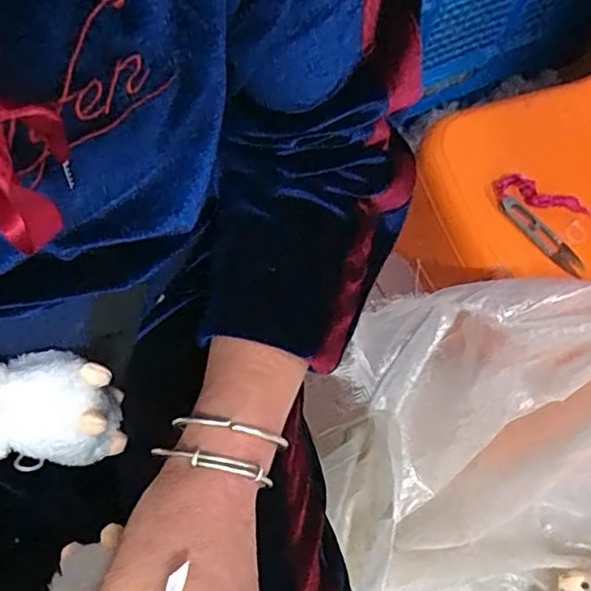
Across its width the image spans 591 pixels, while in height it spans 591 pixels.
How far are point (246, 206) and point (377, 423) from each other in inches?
12.71

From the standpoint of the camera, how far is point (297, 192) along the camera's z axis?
353 millimetres

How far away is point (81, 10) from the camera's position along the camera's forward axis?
231 millimetres

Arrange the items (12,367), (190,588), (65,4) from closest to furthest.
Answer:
(65,4), (190,588), (12,367)

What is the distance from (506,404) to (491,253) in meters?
0.14

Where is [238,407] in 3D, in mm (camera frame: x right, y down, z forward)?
(-29, 57, 304)

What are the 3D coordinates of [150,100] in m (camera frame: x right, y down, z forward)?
(-0.064, -0.085, 0.275)

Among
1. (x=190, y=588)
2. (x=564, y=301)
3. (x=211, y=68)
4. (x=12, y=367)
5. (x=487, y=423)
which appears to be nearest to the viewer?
(x=190, y=588)

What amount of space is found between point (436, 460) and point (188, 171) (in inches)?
17.10

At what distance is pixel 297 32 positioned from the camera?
297 mm

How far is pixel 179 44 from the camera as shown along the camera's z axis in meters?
0.26

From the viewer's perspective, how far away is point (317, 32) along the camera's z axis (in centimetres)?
30.2

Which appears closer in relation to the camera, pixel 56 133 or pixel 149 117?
pixel 56 133

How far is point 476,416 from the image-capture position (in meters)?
0.57

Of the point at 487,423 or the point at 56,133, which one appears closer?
the point at 56,133

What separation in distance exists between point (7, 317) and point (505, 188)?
0.48 metres

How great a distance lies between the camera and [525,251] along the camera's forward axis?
0.59 metres

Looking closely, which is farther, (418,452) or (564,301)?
(418,452)

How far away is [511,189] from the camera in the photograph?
625mm

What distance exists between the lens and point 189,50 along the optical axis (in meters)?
0.27

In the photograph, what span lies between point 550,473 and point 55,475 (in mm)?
407

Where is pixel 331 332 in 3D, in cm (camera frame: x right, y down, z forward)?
(2.0, 2.1, 34.1)

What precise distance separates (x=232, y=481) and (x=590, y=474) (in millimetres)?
473
